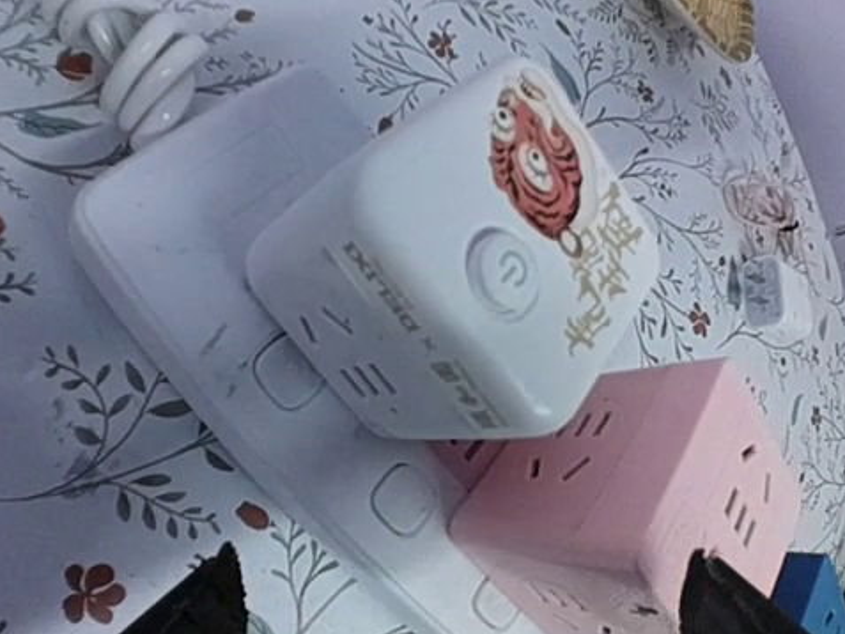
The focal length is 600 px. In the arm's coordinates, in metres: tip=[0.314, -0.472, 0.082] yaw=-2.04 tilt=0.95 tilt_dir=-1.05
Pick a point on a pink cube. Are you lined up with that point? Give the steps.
Pink cube: pixel (587, 518)
Going straight down, the gripper lands at: (340, 559)
Error right in the picture ≈ 0.031 m
Error up in the picture ≈ 0.011 m
Picture right, in the arm's axes = (cos(yaw), sin(yaw)) = (cos(-2.04), sin(-2.04)) = (-0.452, -0.892)
Picture up, in the arm's axes = (-sin(yaw), cos(yaw)) = (0.892, -0.452)
Move = error right * picture right + error up * picture up = 0.031 * (-0.452, -0.892) + 0.011 * (0.892, -0.452) = (-0.004, -0.033) m
Target = tip + move = (0.314, -0.472) + (-0.004, -0.033) = (0.310, -0.505) m
Length of the move = sqrt((-0.004)^2 + (-0.033)^2) = 0.033 m
Lined up (within 0.02 m)? 0.033 >= 0.02, so no
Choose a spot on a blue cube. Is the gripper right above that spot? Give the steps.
Blue cube: pixel (808, 590)
Going straight down, the gripper lands at: (340, 559)
Error right in the picture ≈ 0.116 m
Error up in the picture ≈ -0.021 m
Picture right, in the arm's axes = (cos(yaw), sin(yaw)) = (cos(-2.04), sin(-2.04)) = (-0.452, -0.892)
Picture up, in the arm's axes = (-sin(yaw), cos(yaw)) = (0.892, -0.452)
Move = error right * picture right + error up * picture up = 0.116 * (-0.452, -0.892) + (-0.021) * (0.892, -0.452) = (-0.071, -0.094) m
Target = tip + move = (0.314, -0.472) + (-0.071, -0.094) = (0.243, -0.566) m
Length of the move = sqrt((-0.071)^2 + (-0.094)^2) = 0.118 m
Lined up (within 0.02 m)? 0.118 >= 0.02, so no
